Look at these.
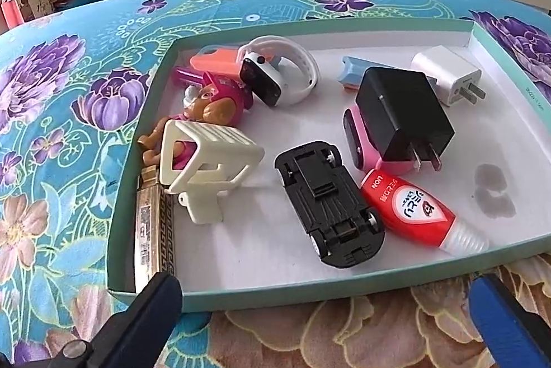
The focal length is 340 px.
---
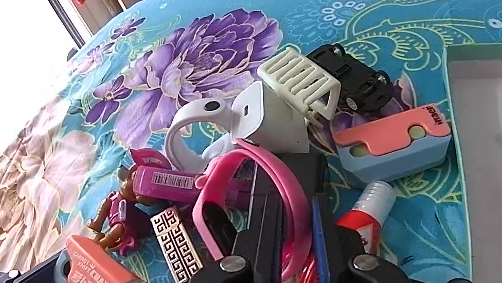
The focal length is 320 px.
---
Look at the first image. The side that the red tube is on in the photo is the right.
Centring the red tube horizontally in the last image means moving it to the left.
